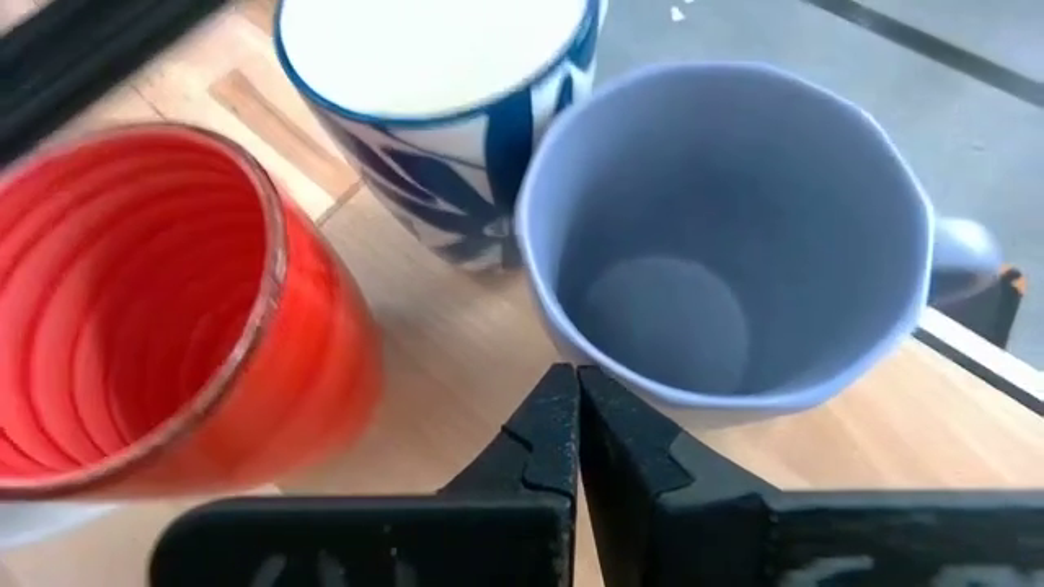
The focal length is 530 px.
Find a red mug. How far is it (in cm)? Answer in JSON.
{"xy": [190, 341], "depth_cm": 17.5}
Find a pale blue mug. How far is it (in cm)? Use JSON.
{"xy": [741, 251], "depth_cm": 17.7}
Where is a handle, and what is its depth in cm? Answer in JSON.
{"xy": [966, 258], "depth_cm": 12.7}
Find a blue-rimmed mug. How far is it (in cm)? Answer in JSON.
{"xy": [444, 162], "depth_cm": 13.2}
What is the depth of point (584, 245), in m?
0.173
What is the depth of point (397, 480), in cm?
19.4
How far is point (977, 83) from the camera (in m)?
1.234
